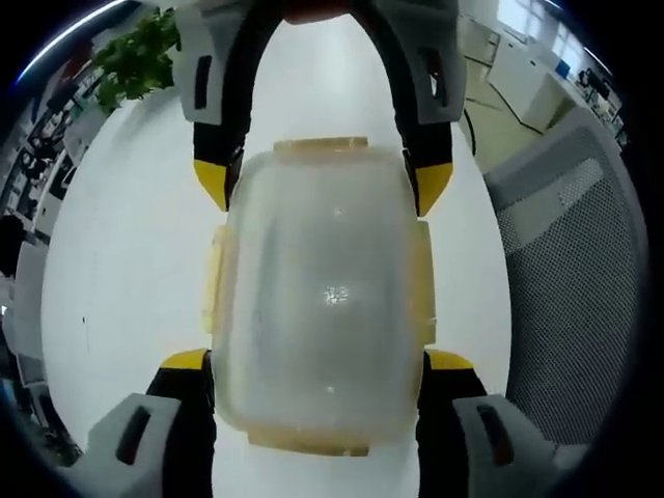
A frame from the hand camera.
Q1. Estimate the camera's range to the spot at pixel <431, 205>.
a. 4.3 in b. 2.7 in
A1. a

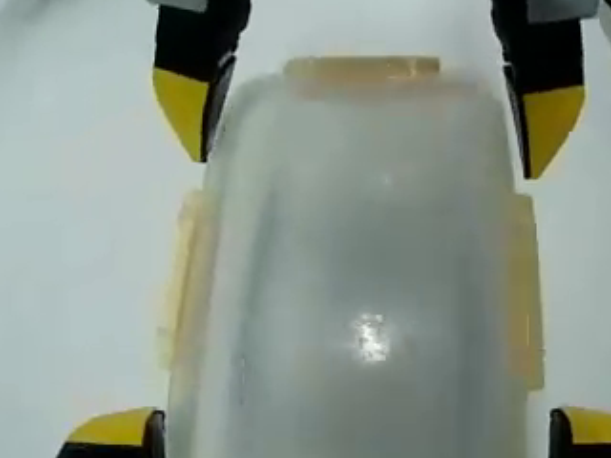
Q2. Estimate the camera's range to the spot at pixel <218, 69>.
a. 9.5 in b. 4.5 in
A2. b

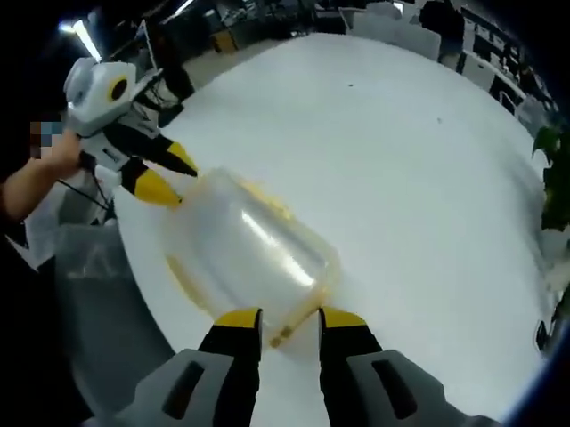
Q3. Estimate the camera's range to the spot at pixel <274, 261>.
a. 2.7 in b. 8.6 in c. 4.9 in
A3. b

